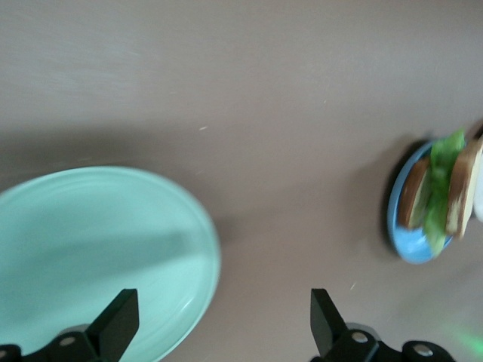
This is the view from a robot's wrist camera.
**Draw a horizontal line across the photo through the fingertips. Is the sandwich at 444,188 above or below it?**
above

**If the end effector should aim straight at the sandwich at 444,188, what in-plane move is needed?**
right 25.3cm and up 4.0cm

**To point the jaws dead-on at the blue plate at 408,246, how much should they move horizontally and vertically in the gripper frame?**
right 26.6cm and down 6.0cm

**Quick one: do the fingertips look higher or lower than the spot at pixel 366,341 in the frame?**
higher

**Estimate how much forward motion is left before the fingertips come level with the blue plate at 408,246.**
28.4cm

